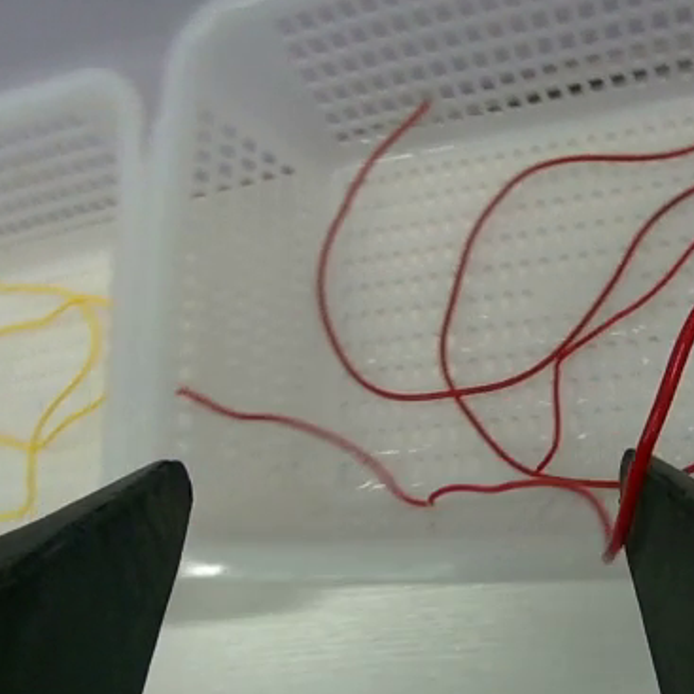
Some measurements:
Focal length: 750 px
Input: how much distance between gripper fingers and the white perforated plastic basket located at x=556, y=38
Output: Something like 26.7 cm.
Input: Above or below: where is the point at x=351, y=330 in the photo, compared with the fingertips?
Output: In the photo, the point at x=351, y=330 is above the fingertips.
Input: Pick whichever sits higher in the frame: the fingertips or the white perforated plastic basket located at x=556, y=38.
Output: The white perforated plastic basket located at x=556, y=38 is higher in the frame.
